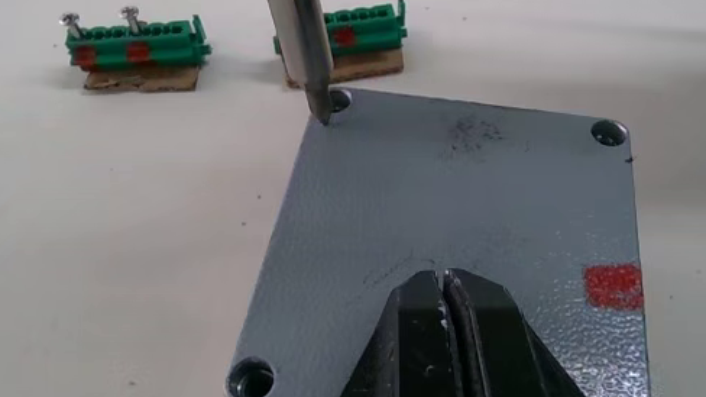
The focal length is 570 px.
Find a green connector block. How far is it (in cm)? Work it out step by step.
Location: (175, 42)
Edge pixels: (71, 55), (204, 38)
Size in pixels = √((204 - 71)² + (55 - 38)²) = 134 px
Real size ≈ 4.7 cm
Distance = focal length · real size / size in pixels = 570 · 4.7 / 134 = 20.0 cm
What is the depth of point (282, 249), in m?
0.108
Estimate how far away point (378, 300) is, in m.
0.104
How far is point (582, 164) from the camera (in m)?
0.121
